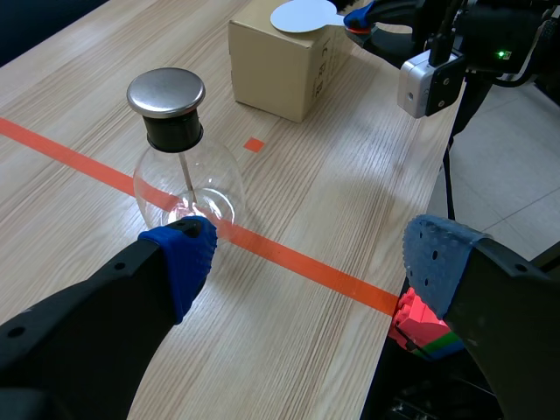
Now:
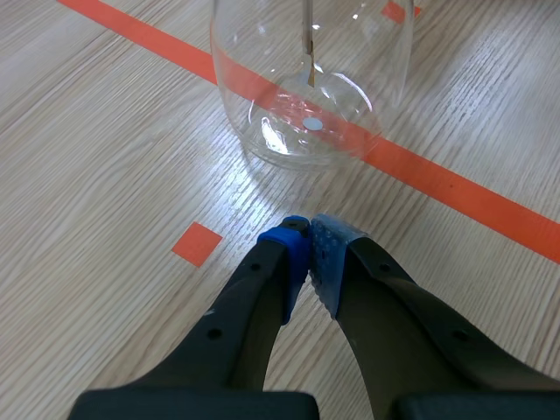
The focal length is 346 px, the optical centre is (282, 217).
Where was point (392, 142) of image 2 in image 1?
[246, 229]
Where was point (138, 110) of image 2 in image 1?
[85, 219]
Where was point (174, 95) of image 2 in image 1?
[109, 207]
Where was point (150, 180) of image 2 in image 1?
[98, 266]
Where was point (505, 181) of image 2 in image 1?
[306, 246]
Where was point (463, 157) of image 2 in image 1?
[285, 235]
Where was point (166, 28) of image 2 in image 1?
[100, 158]
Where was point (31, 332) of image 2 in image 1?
hidden
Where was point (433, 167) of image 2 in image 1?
[269, 242]
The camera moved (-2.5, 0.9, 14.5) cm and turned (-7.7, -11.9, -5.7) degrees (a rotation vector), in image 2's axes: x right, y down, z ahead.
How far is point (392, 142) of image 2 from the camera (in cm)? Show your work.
Match in image 1: (246, 229)
Lens distortion: small
Without the rotation = (246, 229) rotated by (7.7, 11.9, 5.7) degrees = (319, 182)
Shift in x = 319 − 392 = -73 px
Pixels from centre = 319 − 282 = 37 px
Depth = (focal length × move right − pixels from centre × move ahead) / shift = (346 × (-2.5) − 37 × 14.5) / (-73) = (-865 − 536.5) / (-73) = -1401.5 / (-73) = 19.2 cm
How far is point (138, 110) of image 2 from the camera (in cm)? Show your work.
Match in image 1: (85, 219)
Lens distortion: small
Without the rotation = (85, 219) rotated by (7.7, 11.9, 5.7) degrees = (172, 159)
Shift in y = 159 − 110 = 49 px
Pixels from centre = 159 − 217 = -58 px
Depth = (focal length × move down − pixels from centre × move ahead) / shift = (346 × 0.9 − (-58) × 14.5) / 49 = (311.4 − (-841)) / 49 = 1152.4 / 49 = 23.5 cm
